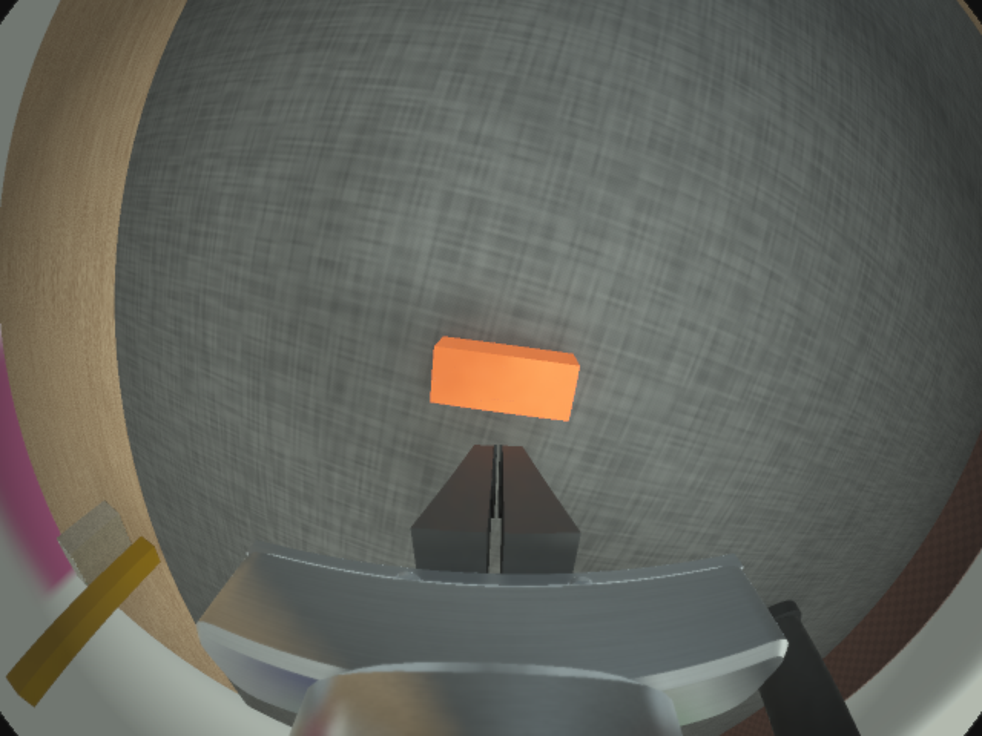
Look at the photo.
1. What lateral correction lines the TCP up with pixel (373, 16)?
[1] 0.08 metres to the left
[2] 0.08 metres to the right
1
2. What lateral offset separates pixel (669, 115) from the gripper's fingertips?
[1] 0.10 metres to the left
[2] 0.10 metres to the right
2
3. Measure how far the block is from the gripper's fingertips.
[1] 0.06 metres
[2] 0.13 metres
1
4. Would you say pixel (870, 347) is left or right of the gripper?
[1] left
[2] right
2
